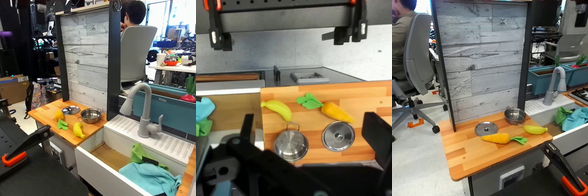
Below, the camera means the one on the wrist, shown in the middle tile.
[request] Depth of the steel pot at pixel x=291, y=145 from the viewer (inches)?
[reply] 23.4
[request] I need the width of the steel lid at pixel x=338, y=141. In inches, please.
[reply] 3.8
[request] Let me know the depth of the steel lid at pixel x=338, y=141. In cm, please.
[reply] 59.8
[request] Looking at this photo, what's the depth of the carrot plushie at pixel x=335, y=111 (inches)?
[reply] 21.6
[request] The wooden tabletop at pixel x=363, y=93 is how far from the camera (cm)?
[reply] 56.7
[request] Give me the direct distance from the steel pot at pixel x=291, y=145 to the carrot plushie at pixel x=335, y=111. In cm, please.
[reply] 16.4
